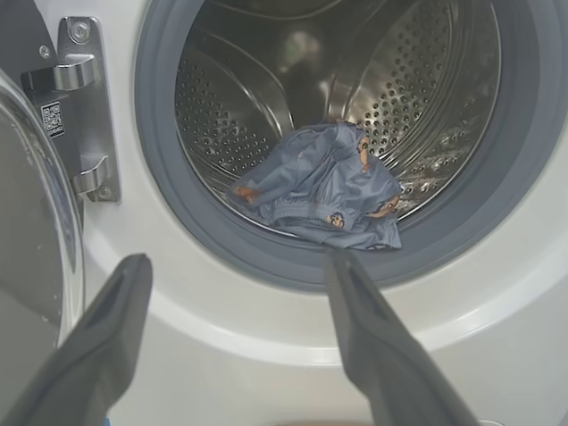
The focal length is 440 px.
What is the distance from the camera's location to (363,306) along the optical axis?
0.282 ft

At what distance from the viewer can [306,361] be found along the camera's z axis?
442 mm

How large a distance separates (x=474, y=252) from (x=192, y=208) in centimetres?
26.1

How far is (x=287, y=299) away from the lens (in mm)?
424

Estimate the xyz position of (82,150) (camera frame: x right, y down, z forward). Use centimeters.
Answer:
(-15.2, -4.7, 32.2)

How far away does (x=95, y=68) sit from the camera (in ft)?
0.992

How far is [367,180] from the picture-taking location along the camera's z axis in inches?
16.80

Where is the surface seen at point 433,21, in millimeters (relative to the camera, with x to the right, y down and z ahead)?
(212, -272, 638)

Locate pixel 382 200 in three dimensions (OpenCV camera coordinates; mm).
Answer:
(97, -12, 442)

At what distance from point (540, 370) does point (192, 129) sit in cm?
56.7

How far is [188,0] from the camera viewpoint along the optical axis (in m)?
0.294

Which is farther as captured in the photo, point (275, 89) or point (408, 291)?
point (275, 89)

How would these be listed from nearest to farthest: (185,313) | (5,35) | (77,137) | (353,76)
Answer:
1. (5,35)
2. (77,137)
3. (185,313)
4. (353,76)

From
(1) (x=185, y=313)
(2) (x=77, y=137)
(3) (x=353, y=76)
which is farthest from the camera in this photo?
(3) (x=353, y=76)

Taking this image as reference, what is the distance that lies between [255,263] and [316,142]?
0.466 feet

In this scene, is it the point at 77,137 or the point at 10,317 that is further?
the point at 77,137

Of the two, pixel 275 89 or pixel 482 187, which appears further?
pixel 275 89

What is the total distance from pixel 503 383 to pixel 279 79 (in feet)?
1.615

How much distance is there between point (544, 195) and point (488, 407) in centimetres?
25.2

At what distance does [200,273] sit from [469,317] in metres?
0.266

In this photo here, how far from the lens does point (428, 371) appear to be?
0.072 m

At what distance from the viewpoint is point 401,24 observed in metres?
0.641

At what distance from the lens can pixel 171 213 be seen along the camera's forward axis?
0.372 meters
